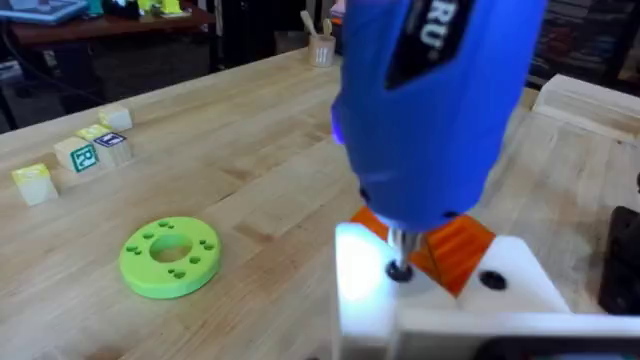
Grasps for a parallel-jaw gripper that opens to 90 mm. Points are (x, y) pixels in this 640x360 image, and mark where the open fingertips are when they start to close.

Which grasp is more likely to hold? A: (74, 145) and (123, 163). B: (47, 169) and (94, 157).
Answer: A

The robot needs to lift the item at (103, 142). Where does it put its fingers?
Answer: [[54, 164], [131, 147]]

